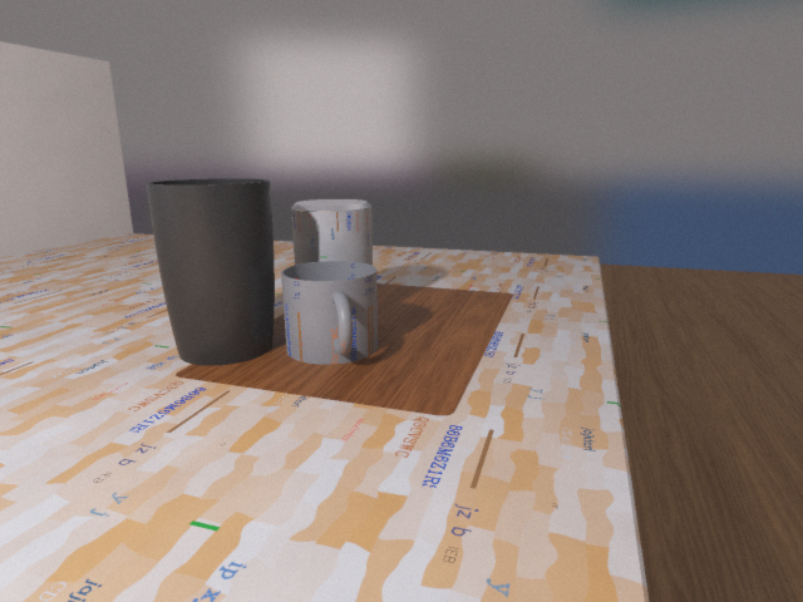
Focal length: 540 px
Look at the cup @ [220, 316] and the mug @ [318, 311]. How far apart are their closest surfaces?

0.7 centimeters

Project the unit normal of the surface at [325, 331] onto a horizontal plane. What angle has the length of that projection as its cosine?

0 degrees

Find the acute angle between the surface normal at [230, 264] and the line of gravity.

88 degrees

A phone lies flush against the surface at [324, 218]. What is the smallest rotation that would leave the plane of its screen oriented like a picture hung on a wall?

0 degrees

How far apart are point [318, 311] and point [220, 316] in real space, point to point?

7.1 centimeters

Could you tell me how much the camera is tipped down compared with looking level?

16 degrees

